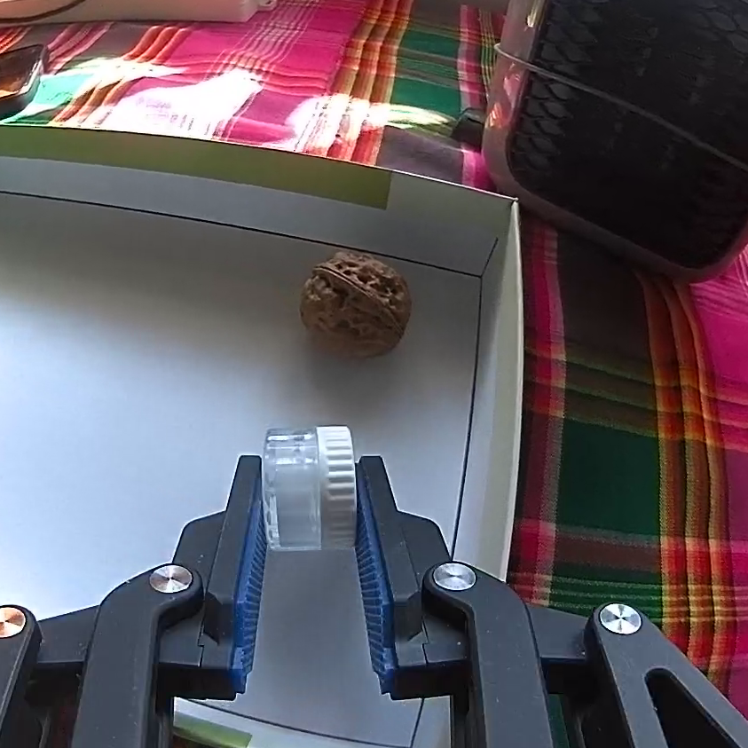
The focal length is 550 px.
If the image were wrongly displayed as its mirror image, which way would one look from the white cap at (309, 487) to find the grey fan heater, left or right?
left
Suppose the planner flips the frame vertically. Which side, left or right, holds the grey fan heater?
right
